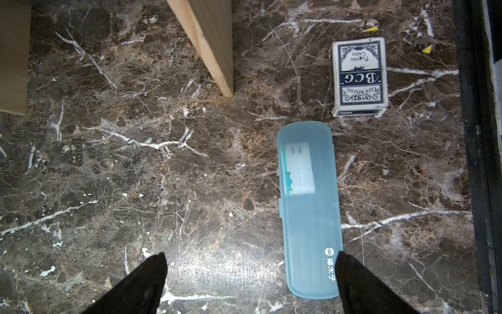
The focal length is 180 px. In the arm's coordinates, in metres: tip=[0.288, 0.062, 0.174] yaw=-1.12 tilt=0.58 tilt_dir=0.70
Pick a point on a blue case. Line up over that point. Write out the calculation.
Blue case: pixel (309, 206)
Where the gripper would land: (268, 210)
Error right in the image ≈ 0.055 m
Error up in the image ≈ 0.009 m
Image right, in the arm's axes = (cos(yaw), sin(yaw)) = (cos(-1.12), sin(-1.12)) = (0.436, -0.900)
Image up, in the arm's axes = (-sin(yaw), cos(yaw)) = (0.900, 0.436)
Move = error right × image right + error up × image up = 0.055 × (0.436, -0.900) + 0.009 × (0.900, 0.436) = (0.032, -0.046) m
New position = tip + move = (0.288, 0.062) + (0.032, -0.046) = (0.320, 0.016) m
Distance to move = √(0.032² + (-0.046)²) = 0.056 m
Already lined up (within 0.02 m)? 0.056 ≥ 0.02, so no
